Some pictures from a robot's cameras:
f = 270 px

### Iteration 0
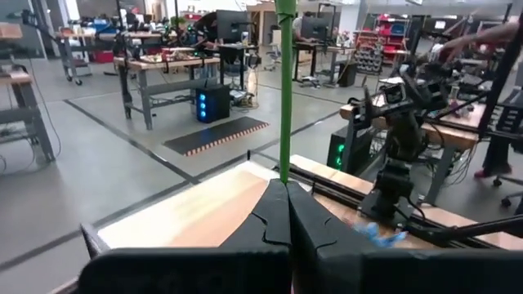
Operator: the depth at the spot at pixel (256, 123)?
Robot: 3.74 m

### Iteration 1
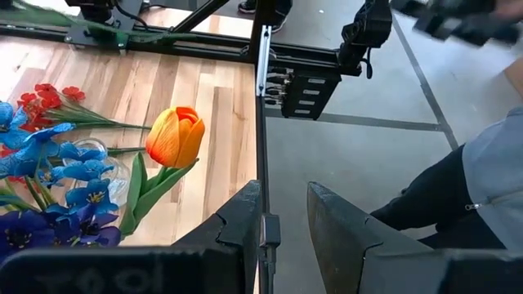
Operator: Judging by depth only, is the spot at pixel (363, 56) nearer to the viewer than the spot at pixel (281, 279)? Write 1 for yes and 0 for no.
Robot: 1
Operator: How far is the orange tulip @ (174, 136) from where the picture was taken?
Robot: 0.16 m
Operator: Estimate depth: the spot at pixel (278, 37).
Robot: 2.15 m

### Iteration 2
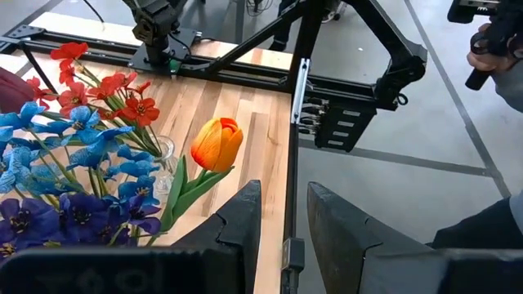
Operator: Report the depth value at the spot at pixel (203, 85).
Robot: 0.69 m
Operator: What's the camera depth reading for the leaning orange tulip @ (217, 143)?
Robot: 0.19 m
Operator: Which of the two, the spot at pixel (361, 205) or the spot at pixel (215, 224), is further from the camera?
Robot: the spot at pixel (361, 205)

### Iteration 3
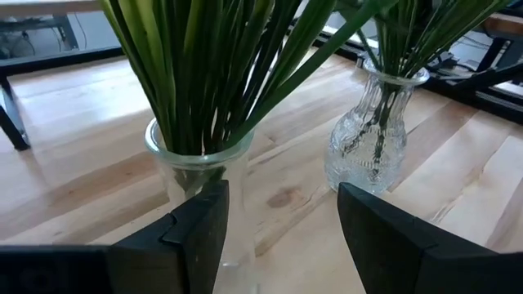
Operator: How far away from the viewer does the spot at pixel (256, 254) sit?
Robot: 0.22 m
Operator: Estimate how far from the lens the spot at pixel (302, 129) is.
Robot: 0.37 m
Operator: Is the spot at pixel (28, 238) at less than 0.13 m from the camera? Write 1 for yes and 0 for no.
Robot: 0
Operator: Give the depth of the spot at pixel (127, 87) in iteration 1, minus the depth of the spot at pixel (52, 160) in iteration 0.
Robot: -2.04 m
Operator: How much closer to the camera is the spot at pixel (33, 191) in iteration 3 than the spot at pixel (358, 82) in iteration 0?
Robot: 5.82 m

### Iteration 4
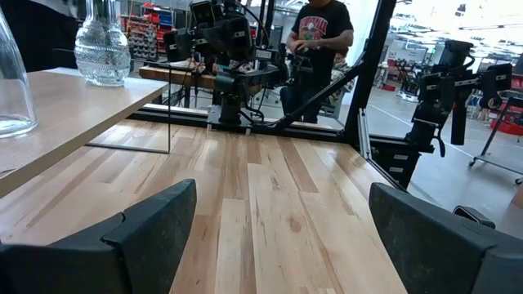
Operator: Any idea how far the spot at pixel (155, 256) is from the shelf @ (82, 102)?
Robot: 0.31 m
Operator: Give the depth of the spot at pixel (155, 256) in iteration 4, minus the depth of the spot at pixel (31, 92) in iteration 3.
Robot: -0.33 m
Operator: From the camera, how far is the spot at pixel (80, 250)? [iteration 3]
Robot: 0.04 m
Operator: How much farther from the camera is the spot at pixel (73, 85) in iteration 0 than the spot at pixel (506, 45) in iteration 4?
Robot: 1.52 m
